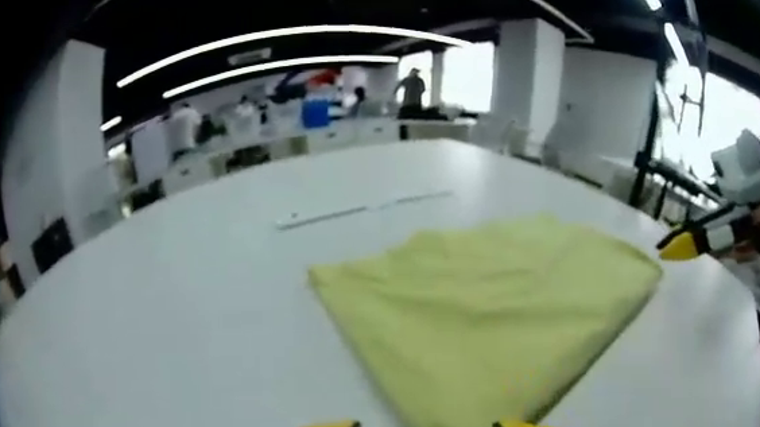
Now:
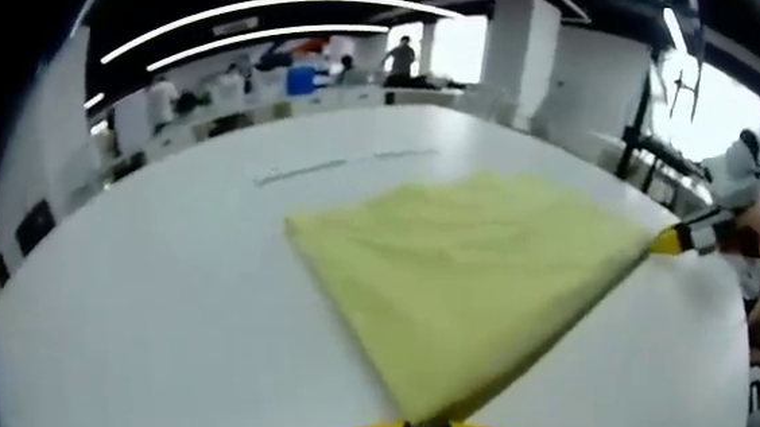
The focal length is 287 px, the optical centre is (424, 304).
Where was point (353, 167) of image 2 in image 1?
[372, 212]
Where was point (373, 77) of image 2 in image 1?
[387, 108]
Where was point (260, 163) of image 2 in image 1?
[280, 205]
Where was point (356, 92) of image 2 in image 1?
[371, 125]
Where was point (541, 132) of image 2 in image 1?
[553, 160]
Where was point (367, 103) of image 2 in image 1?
[382, 137]
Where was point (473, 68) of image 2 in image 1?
[483, 96]
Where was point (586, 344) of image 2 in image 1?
[603, 392]
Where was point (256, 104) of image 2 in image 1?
[272, 137]
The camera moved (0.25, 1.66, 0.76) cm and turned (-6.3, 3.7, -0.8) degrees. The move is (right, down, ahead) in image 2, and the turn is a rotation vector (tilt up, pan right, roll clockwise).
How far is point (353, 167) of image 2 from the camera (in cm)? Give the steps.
Match in image 1: (372, 212)
Lens distortion: too large to triangulate
Estimated depth: about 34.4 cm
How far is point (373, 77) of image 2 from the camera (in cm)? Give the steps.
Match in image 1: (387, 108)
Lens distortion: too large to triangulate
Estimated depth: about 349.1 cm
